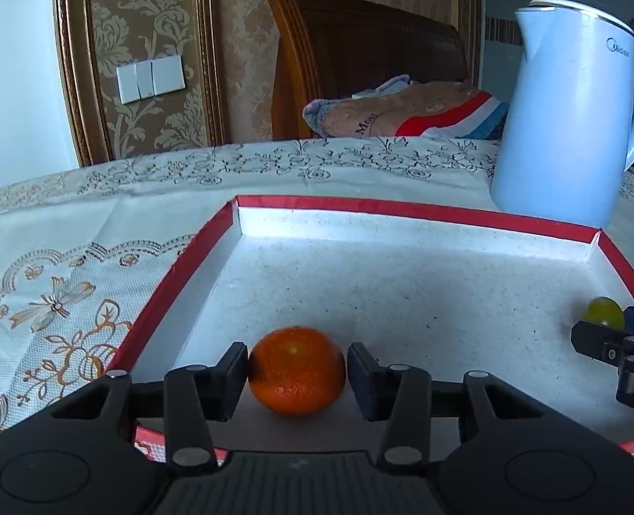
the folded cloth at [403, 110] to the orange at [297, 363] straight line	107.2 cm
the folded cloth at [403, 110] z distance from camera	104.8 cm
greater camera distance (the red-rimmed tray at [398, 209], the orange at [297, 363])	the red-rimmed tray
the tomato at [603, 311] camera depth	17.1 cm
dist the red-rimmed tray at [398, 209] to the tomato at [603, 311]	16.5 cm
